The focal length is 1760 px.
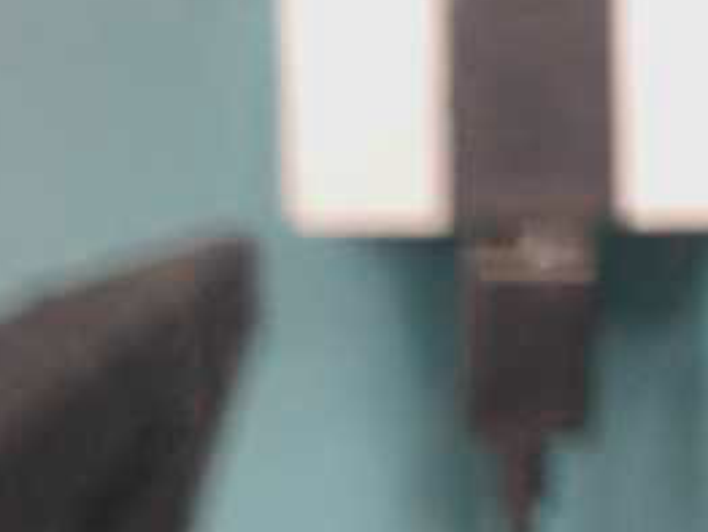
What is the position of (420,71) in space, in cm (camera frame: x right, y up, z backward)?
(0.6, 1.8, -16.6)

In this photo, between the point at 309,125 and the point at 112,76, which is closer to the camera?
the point at 309,125

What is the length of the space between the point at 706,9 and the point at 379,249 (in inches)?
1.80

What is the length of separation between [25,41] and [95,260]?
0.080 feet

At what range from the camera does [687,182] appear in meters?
0.16

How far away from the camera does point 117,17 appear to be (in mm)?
190

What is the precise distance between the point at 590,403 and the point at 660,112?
2.9cm

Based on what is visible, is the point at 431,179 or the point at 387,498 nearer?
the point at 431,179

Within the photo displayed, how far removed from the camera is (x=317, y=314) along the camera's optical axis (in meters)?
0.19

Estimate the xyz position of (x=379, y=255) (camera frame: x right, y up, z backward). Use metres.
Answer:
(0.003, 0.001, -0.188)

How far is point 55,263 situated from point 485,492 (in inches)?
2.05

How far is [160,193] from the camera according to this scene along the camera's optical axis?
0.19 metres

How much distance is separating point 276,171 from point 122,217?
0.02 metres

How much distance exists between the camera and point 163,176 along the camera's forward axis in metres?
0.19

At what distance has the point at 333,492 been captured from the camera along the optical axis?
190 millimetres

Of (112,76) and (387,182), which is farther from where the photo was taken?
(112,76)

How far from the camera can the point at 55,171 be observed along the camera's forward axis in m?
0.19

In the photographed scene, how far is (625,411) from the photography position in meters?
0.19

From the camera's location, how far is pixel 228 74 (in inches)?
7.45

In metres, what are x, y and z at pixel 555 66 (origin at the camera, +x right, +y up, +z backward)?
(0.019, 0.019, -0.164)
